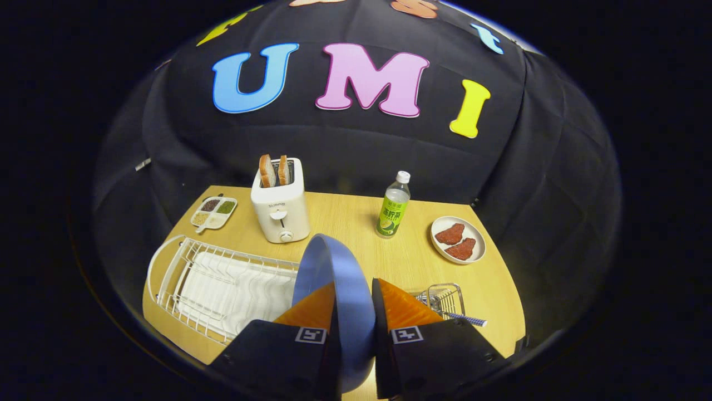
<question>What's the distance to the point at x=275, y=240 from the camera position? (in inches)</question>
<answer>16.2 inches</answer>
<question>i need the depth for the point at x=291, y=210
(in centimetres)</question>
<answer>36.4 centimetres</answer>
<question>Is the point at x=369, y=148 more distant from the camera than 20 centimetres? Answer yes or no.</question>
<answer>yes</answer>
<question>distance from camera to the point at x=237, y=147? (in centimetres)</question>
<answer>50.0 centimetres</answer>
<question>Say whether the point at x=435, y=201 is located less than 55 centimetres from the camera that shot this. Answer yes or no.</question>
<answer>no</answer>
